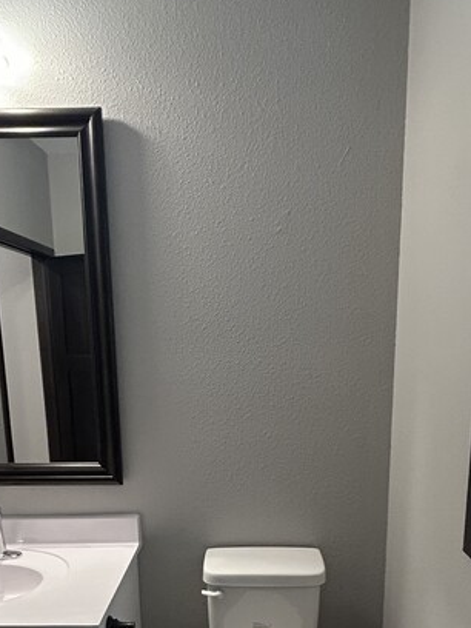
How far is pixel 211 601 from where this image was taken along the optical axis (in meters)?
1.56

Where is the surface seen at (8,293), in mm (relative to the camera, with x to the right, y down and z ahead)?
(-697, -43, 1789)

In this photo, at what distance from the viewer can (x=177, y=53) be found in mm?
1814

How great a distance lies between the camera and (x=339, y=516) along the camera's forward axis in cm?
176

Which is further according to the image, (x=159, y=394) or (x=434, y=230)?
(x=159, y=394)

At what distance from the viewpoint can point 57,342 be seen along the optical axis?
1779 mm

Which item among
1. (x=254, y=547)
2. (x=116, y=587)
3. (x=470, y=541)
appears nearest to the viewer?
(x=470, y=541)

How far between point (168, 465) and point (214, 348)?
407mm

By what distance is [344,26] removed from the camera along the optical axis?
182 cm

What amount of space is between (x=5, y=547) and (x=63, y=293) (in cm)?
82

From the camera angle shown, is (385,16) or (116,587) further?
(385,16)

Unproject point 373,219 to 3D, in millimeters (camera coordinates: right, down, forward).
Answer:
(414, -257, 1804)

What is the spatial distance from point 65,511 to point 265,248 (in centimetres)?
106

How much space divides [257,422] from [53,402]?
2.15 ft

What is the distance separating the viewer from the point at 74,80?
1.81 meters

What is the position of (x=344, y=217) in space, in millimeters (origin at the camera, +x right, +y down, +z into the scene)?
(326, -262, 1803)

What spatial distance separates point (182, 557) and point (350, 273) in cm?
107

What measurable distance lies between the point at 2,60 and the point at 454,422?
1.55m

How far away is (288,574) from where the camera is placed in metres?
1.55

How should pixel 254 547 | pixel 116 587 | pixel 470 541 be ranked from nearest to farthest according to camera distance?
pixel 470 541
pixel 116 587
pixel 254 547

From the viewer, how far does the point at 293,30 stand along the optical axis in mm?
1819

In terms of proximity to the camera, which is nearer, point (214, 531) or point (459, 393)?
point (459, 393)

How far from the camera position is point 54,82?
1.81 metres
